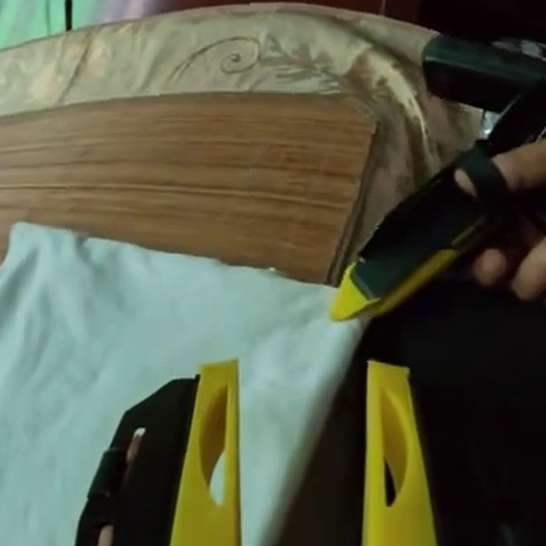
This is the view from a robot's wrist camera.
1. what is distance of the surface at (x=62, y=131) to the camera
approximately 600 mm
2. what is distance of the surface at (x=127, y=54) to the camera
approximately 674 mm
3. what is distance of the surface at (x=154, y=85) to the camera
approximately 637 mm
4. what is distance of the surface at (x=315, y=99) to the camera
approximately 521 mm
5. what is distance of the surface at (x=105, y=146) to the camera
approximately 535 mm
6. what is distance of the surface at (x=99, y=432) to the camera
approximately 254 mm
